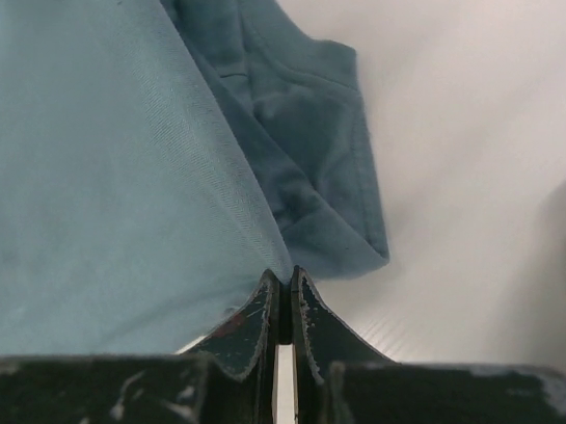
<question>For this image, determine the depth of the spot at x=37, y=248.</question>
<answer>241 mm</answer>
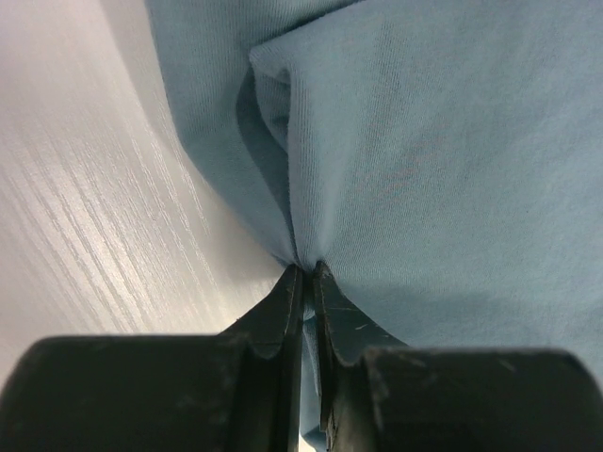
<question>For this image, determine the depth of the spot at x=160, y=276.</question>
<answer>134 mm</answer>
